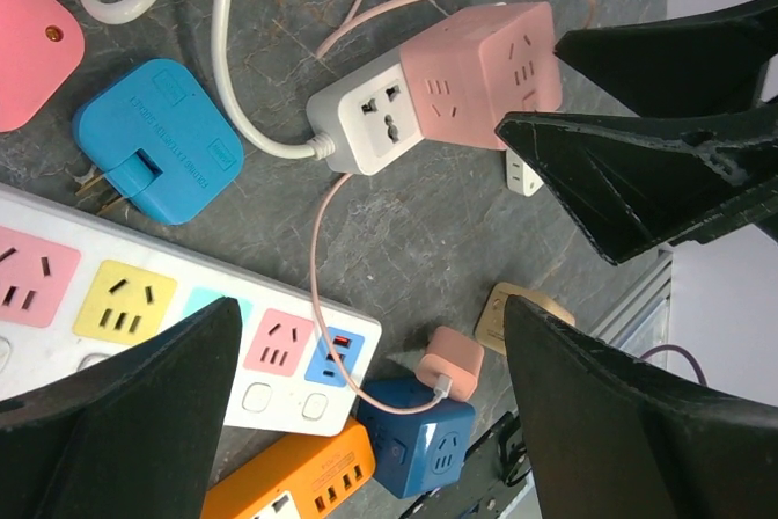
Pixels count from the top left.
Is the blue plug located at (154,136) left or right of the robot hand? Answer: left
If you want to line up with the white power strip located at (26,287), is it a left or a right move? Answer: left
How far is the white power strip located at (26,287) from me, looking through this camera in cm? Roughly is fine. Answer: approximately 19 cm
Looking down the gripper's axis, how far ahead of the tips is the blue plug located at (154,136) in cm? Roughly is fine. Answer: approximately 10 cm
